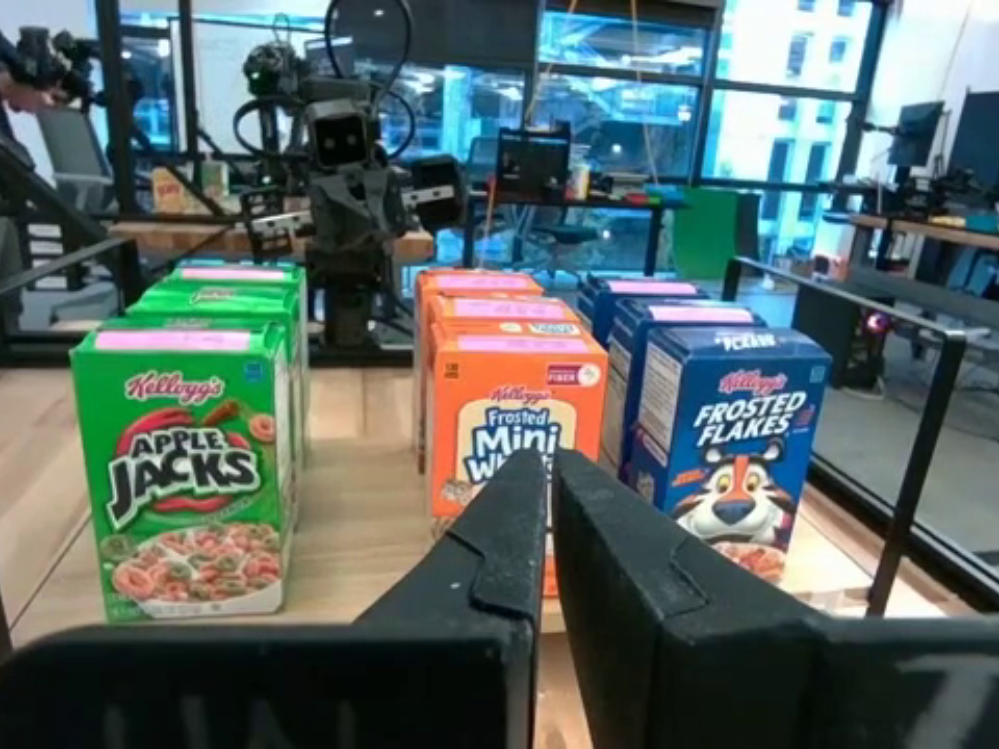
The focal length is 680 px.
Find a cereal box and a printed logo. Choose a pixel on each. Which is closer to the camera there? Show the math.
Cereal box: at (733, 377), depth: about 29.7 cm
Printed logo: at (150, 385), depth: about 26.7 cm
Depths: 26.7 < 29.7
Answer: printed logo
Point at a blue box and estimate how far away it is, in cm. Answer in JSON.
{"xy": [646, 315], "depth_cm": 33.1}
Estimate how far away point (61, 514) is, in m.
0.39
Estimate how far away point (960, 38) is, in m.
3.79
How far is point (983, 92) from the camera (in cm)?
364.6
